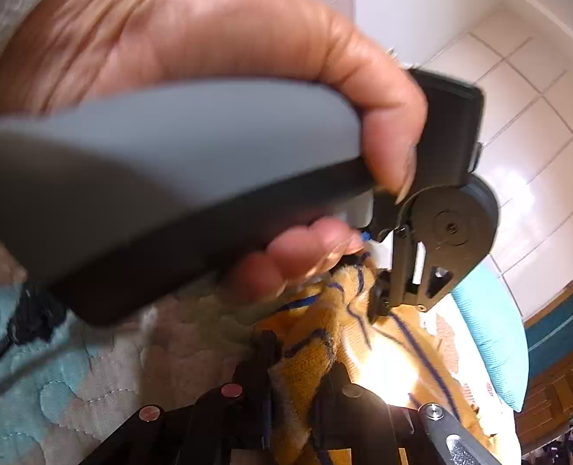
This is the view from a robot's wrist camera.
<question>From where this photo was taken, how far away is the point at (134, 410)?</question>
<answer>It's roughly 2.5 in from the lens.</answer>
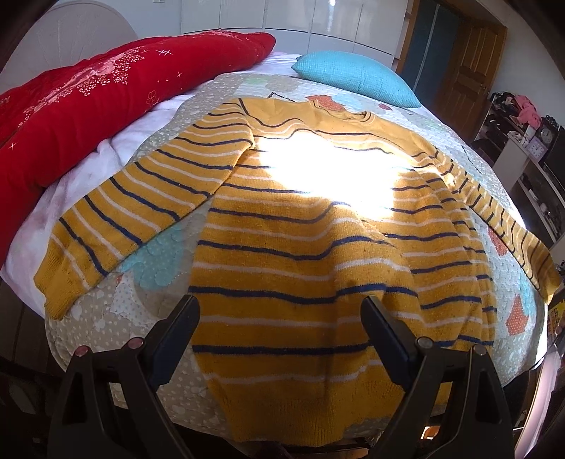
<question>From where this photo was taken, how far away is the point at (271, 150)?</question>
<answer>It's roughly 10.7 in from the lens.</answer>
